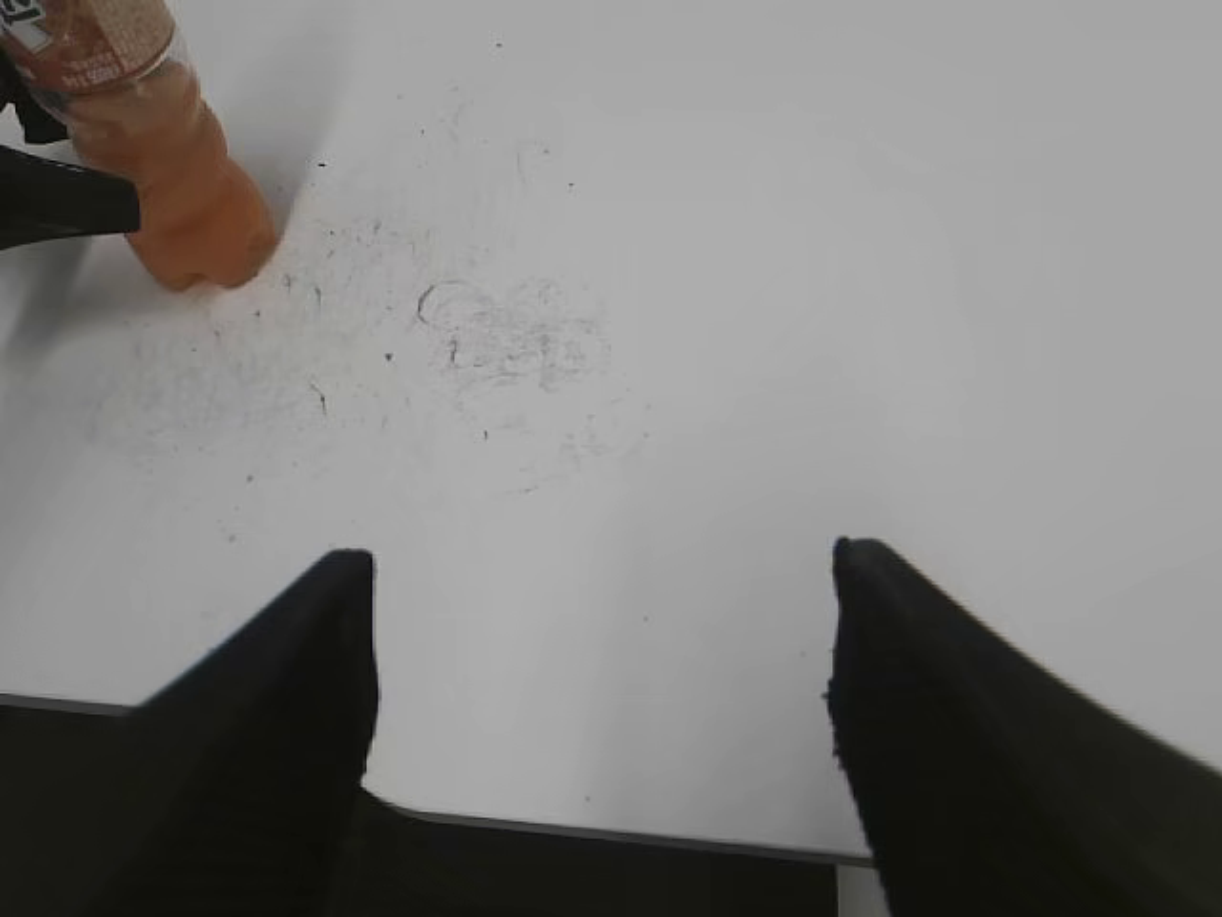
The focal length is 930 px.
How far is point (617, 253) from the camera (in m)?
0.448
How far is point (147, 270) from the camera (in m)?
0.431
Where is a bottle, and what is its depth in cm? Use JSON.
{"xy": [107, 67], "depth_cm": 33.8}
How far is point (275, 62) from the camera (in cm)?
54.1
